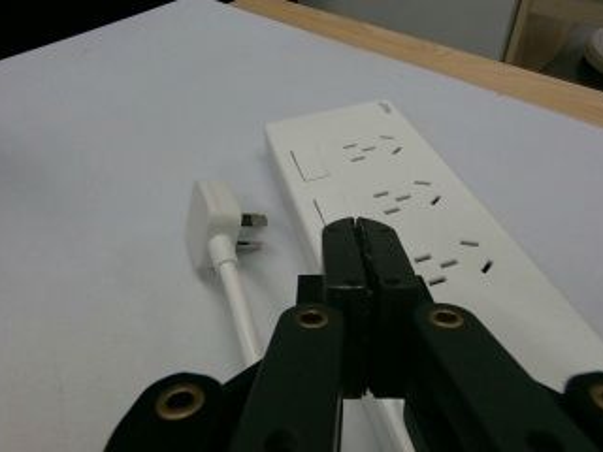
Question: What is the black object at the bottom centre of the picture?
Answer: It is a robotic gripper with its jaws close together.

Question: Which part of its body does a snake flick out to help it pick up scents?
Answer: A snake flicks out its tongue to pick up scents.

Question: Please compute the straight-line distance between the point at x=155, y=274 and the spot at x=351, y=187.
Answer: 0.109 meters

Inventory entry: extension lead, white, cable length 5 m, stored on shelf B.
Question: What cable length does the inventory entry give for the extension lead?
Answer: 5 m

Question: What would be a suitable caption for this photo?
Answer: A black gripper reaches over a white power strip and its plug on a pale tabletop.

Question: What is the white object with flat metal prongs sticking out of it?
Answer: It is an electrical plug.

